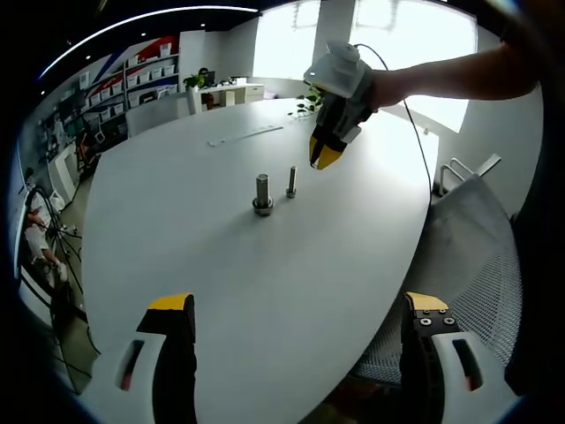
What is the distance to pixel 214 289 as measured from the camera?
206 mm

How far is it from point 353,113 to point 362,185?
21.6 centimetres

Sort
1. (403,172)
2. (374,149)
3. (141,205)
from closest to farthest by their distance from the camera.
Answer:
(141,205) < (403,172) < (374,149)

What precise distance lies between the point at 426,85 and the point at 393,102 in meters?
0.067

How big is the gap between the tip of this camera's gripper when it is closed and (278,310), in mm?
98

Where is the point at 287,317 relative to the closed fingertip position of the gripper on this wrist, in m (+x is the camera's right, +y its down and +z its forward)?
(-0.010, 0.057, 0.075)

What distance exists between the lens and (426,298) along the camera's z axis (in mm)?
87

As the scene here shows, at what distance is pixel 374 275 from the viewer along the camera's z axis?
241 millimetres

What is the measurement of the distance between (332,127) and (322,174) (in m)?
0.155

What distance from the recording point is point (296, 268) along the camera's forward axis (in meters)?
0.242

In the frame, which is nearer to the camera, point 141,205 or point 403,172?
point 141,205

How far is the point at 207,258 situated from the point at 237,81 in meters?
3.819

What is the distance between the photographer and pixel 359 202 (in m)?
0.360

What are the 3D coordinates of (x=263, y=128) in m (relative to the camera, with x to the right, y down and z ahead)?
(-0.112, -0.332, 0.647)

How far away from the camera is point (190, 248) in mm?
243

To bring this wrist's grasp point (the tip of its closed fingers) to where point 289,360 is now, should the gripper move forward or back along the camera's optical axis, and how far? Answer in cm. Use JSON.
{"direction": "forward", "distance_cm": 3.8}

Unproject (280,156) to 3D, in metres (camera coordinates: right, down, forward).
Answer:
(-0.034, -0.157, 0.477)

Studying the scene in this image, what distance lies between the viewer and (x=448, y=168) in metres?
1.013

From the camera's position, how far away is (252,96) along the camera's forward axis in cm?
275.8

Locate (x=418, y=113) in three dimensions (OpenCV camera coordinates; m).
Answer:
(1.596, -1.302, 1.707)

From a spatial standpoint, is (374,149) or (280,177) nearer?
(280,177)

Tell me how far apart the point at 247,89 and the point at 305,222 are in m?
3.282

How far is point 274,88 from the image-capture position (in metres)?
3.023

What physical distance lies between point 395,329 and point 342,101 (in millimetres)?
335

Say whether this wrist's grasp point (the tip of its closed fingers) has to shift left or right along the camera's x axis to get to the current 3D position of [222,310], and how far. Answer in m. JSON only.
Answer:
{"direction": "left", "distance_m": 0.086}

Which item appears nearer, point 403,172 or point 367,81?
point 367,81

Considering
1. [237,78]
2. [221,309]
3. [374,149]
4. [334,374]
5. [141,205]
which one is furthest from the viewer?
[237,78]
